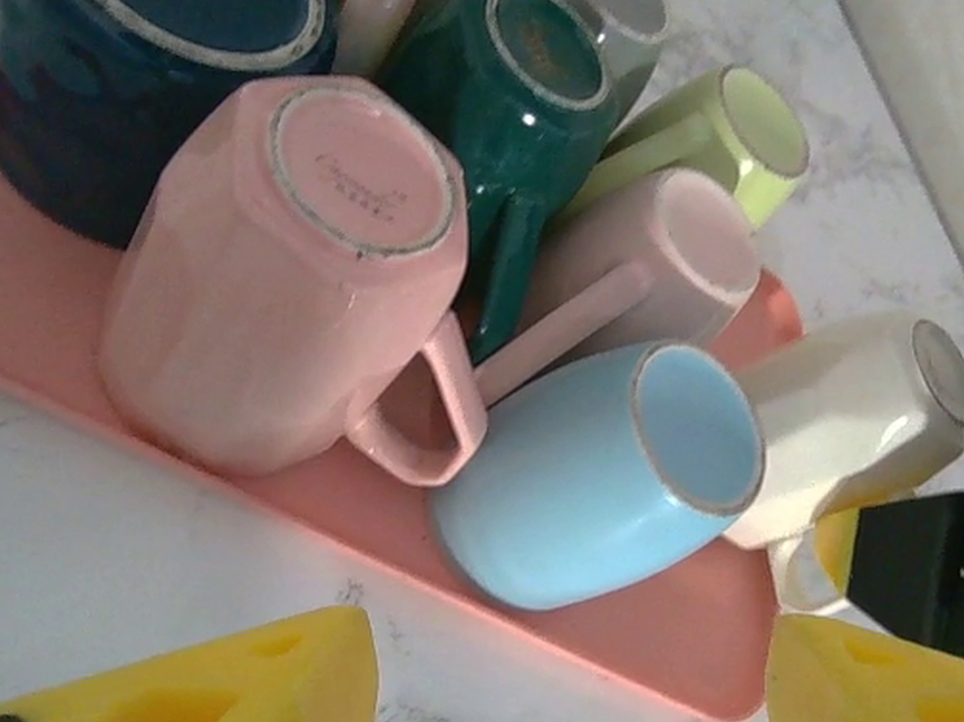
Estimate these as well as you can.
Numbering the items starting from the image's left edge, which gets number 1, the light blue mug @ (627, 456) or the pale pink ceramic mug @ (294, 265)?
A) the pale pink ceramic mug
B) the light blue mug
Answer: A
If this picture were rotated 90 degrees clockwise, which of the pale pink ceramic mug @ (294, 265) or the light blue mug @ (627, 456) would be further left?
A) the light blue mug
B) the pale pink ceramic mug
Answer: A
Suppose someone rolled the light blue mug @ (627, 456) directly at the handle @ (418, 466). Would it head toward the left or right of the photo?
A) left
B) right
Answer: A
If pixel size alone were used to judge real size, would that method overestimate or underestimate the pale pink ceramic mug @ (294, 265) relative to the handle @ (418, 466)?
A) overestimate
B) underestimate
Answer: A
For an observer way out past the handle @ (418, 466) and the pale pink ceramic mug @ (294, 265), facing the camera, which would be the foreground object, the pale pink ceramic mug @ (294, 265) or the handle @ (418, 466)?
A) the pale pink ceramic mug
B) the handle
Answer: B
